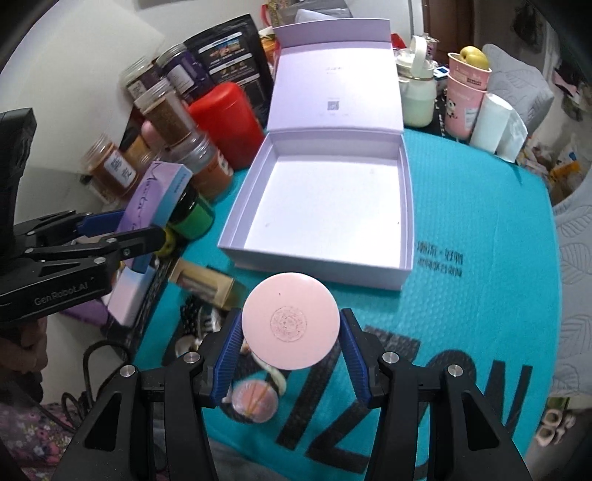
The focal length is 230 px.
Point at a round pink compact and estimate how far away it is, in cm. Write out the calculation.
Location: (291, 326)
Edges: (241, 321), (339, 321)
Size in the image = 339 - 241 = 98 px
Physical size ≈ 4.5 cm
Depth = focal length × physical size / size in the image = 230 × 4.5 / 98 = 10.6 cm
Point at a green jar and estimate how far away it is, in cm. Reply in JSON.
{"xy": [192, 214], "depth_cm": 32.2}
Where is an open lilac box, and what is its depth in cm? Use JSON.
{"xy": [326, 207], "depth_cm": 32.1}
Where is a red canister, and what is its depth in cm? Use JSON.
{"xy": [225, 122], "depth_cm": 31.8}
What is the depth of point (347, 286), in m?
0.27
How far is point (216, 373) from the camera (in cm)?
6.7
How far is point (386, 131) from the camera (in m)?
0.29
